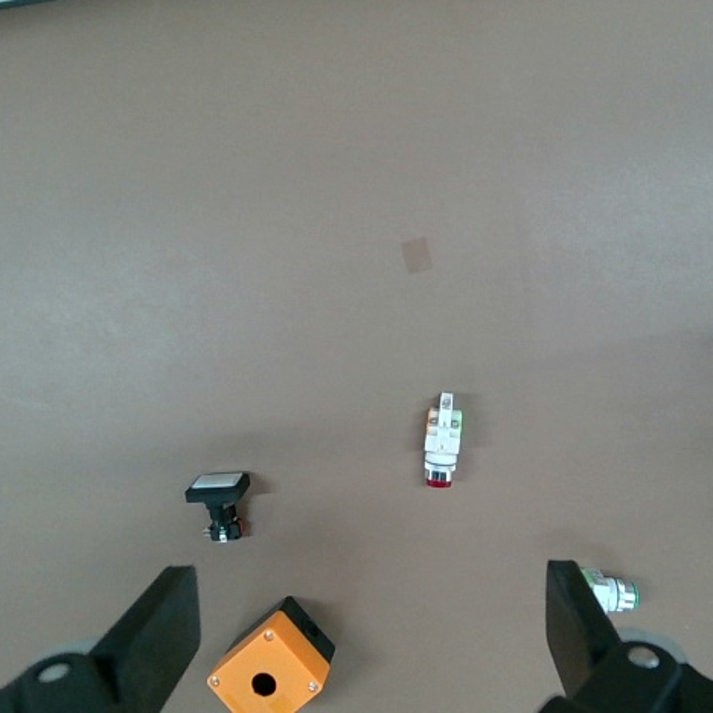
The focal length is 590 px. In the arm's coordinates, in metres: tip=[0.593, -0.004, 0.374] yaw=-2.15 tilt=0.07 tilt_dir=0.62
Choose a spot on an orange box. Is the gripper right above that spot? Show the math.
Orange box: at (274, 668)
Going straight down, the gripper lands at: (429, 395)
Offset right in the picture ≈ -0.131 m
Offset up in the picture ≈ -0.222 m
Picture right, in the arm's axes = (cos(yaw), sin(yaw)) = (cos(-2.15), sin(-2.15)) = (-0.547, -0.837)
Picture up, in the arm's axes = (-sin(yaw), cos(yaw)) = (0.837, -0.547)
Move = offset right × picture right + offset up × picture up = -0.131 × (-0.547, -0.837) + (-0.222) × (0.837, -0.547) = (-0.114, 0.231) m
New position = tip + move = (0.593, -0.004) + (-0.114, 0.231) = (0.479, 0.227) m
Length of the move = √((-0.114)² + 0.231²) = 0.258 m
Lined up (within 0.02 m)? 0.258 ≥ 0.02, so no
